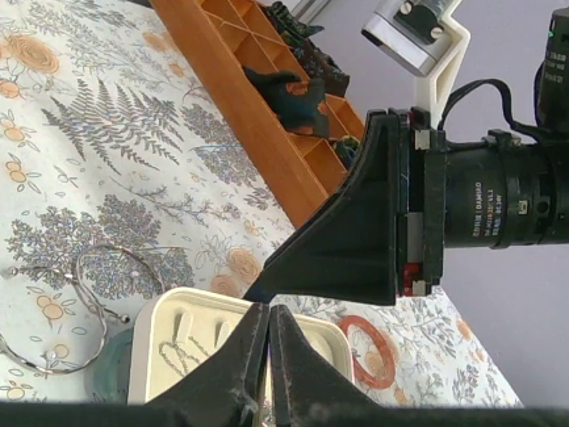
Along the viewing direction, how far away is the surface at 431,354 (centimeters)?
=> Its depth is about 57.2 centimeters.
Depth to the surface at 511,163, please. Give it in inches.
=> It's roughly 10.1 inches from the lens.
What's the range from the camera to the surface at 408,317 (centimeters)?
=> The surface at 408,317 sits about 58.7 centimeters away.
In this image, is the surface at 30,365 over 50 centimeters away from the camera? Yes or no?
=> no
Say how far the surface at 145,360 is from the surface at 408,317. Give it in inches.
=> That's roughly 15.9 inches.
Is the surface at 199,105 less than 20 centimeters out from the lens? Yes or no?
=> no
